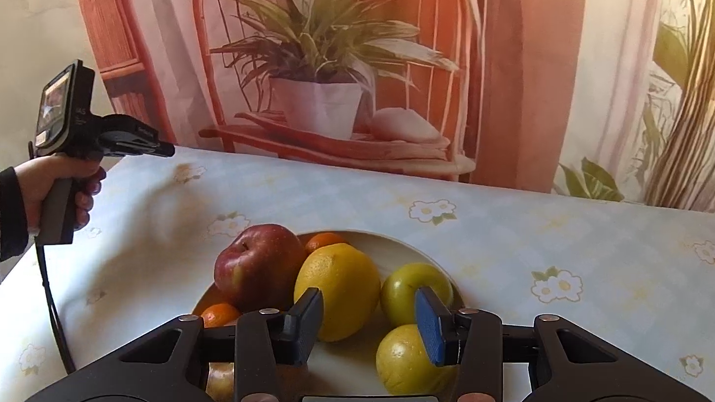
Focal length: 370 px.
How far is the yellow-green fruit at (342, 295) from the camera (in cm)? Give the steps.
Real span ≈ 5.6 cm
Endpoints: (314, 251), (362, 325)
Apparent span = sqrt((362 - 314)^2 + (325 - 251)^2) = 88 px
Distance from the camera = focal length * real span / apparent span = 370 * 5.6 / 88 = 23.5 cm
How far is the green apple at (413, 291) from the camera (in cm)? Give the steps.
Real span ≈ 4.5 cm
Endpoints: (382, 308), (445, 275)
Apparent span = sqrt((445 - 382)^2 + (308 - 275)^2) = 71 px
Distance from the camera = focal length * real span / apparent span = 370 * 4.5 / 71 = 23.5 cm
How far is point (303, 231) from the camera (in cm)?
34.0
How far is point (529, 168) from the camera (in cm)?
45.6
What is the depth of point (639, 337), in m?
0.214
